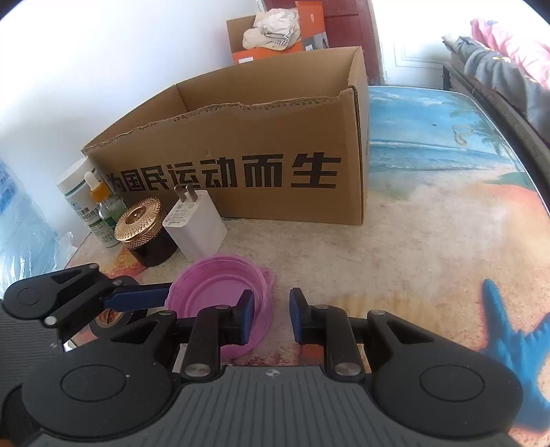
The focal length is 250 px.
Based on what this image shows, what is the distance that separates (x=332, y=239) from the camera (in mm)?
193

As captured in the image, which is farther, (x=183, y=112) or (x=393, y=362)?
(x=183, y=112)

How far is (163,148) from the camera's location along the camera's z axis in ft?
0.62

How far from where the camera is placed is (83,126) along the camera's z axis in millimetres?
629

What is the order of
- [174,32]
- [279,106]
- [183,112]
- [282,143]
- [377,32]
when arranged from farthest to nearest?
1. [377,32]
2. [174,32]
3. [183,112]
4. [282,143]
5. [279,106]

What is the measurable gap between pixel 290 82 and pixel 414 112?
191 millimetres

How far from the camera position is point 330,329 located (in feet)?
0.26

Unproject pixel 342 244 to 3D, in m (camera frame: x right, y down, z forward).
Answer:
(0.052, 0.008, 0.187)

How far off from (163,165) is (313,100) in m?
0.14

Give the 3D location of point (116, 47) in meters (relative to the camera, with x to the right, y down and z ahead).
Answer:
(-0.583, -0.697, 0.636)

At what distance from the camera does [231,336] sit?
0.09 m

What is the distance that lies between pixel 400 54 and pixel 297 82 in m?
1.72

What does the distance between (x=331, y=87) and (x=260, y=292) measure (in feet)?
0.93

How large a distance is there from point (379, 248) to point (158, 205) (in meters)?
0.19

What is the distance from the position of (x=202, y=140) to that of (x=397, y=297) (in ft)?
0.56

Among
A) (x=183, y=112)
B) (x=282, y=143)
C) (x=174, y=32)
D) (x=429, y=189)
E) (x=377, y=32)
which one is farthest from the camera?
(x=377, y=32)

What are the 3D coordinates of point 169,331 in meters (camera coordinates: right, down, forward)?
(-0.034, 0.033, 0.077)

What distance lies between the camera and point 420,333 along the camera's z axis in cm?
6.9

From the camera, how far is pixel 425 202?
0.633 ft

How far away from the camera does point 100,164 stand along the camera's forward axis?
0.776 feet

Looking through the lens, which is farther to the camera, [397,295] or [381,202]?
[381,202]

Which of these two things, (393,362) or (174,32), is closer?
(393,362)

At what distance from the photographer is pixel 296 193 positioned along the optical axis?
0.19 m
